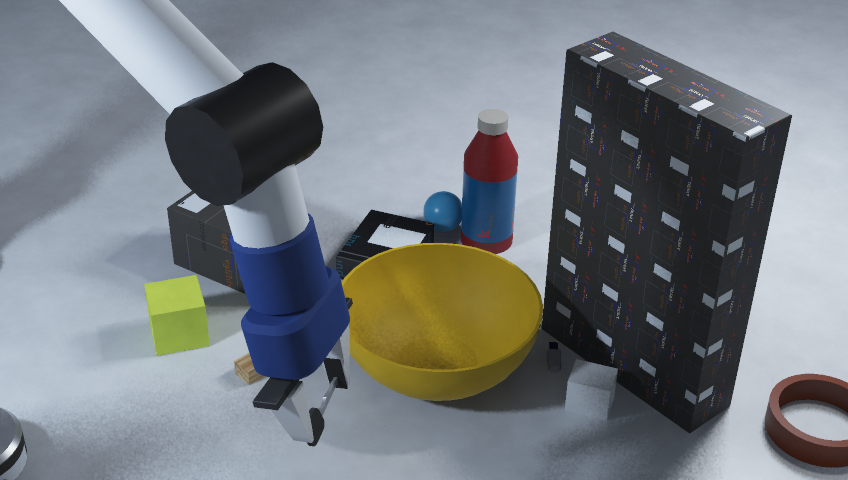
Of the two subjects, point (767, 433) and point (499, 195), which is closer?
point (767, 433)

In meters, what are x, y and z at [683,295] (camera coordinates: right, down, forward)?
(0.212, 0.045, 1.002)

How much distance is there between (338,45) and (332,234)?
448 millimetres

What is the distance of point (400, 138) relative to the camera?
1464 millimetres

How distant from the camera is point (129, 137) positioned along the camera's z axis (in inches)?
57.36

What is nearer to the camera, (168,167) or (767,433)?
(767,433)

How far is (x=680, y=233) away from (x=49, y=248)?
661mm

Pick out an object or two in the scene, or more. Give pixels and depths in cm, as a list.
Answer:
- key (318, 413): 88.6 cm
- block (177, 315): 111.5 cm

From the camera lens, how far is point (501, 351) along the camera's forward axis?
3.692 feet

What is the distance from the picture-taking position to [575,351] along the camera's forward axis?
1144 mm

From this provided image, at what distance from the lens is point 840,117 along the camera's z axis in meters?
1.521

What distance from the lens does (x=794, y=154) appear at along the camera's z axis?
144.6cm

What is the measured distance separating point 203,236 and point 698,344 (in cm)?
49.0

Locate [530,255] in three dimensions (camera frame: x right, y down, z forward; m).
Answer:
(0.110, 0.016, 1.273)

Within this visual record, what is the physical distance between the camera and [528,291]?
1.119 m

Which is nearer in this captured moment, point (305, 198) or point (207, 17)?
point (305, 198)

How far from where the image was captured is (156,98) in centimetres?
78.0

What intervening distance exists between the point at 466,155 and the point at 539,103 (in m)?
0.338
